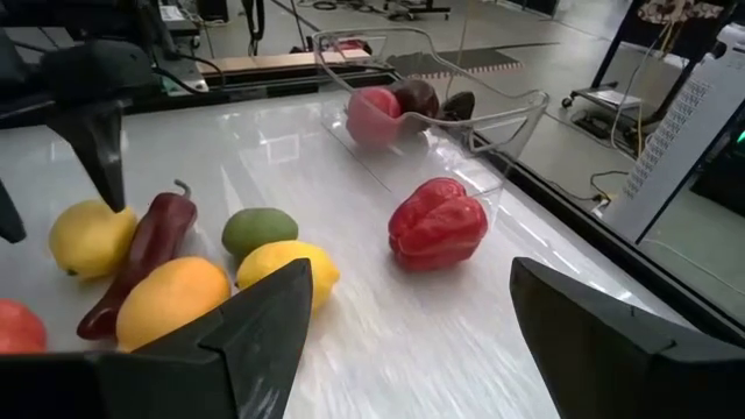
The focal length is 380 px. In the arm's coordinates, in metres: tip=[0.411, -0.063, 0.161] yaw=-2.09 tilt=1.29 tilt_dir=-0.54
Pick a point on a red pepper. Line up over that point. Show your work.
Red pepper: pixel (438, 225)
Spot straight below the gripper: below the image
Offset right in the image ≈ 0.047 m
Offset up in the image ≈ 0.154 m
Image right, in the arm's axes = (cos(yaw), sin(yaw)) = (cos(-2.09), sin(-2.09)) = (-0.496, -0.868)
Image up, in the arm's axes = (-sin(yaw), cos(yaw)) = (0.868, -0.496)
Move = offset right × image right + offset up × image up = 0.047 × (-0.496, -0.868) + 0.154 × (0.868, -0.496) = (0.110, -0.117) m
New position = tip + move = (0.411, -0.063) + (0.110, -0.117) = (0.521, -0.180) m
Distance to move = √(0.110² + (-0.117)²) = 0.161 m
Lined up before moving (within 0.02 m)? 0.161 ≥ 0.02, so no
